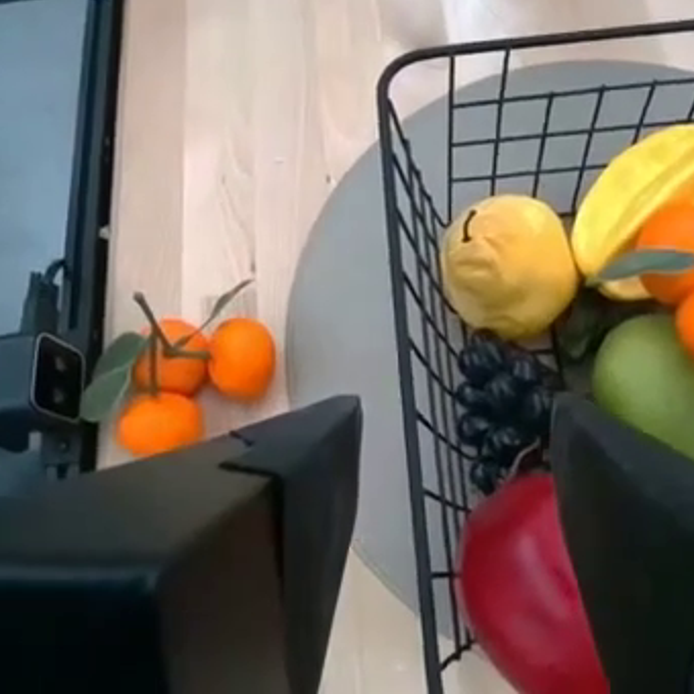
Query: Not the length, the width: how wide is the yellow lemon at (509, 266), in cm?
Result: Approximately 6.6 centimeters.
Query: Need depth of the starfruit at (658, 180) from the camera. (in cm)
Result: Maybe 31.2 centimeters.
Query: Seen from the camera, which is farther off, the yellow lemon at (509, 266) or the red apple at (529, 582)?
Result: the yellow lemon
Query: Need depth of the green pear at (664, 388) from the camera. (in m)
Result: I'd say 0.281 meters.
